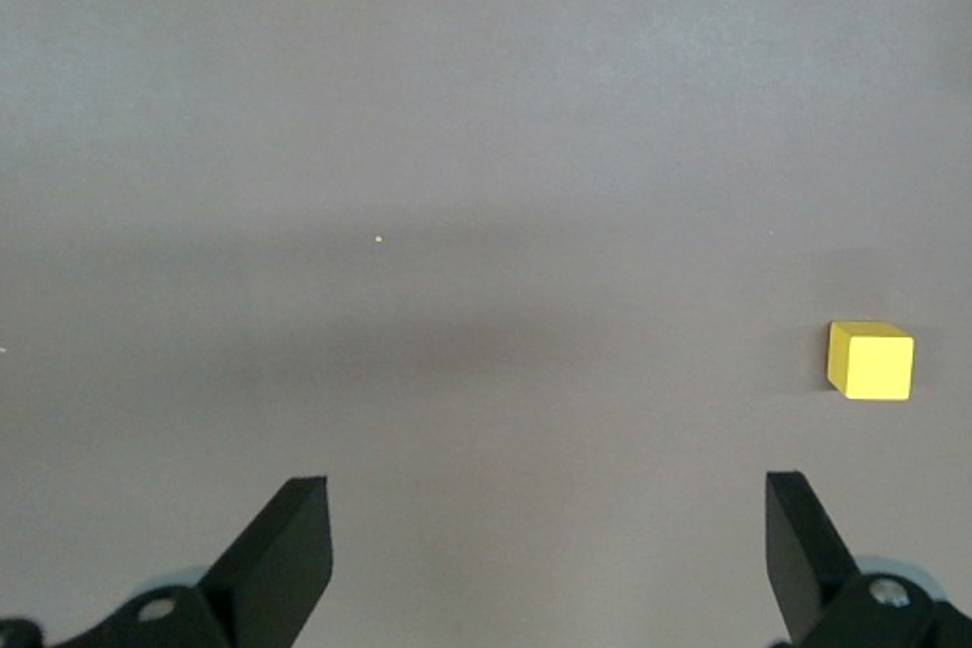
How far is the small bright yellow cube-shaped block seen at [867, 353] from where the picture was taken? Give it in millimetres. Close to 567mm.
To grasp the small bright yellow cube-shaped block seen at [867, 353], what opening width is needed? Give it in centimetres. About 6.2cm, judging by the image.
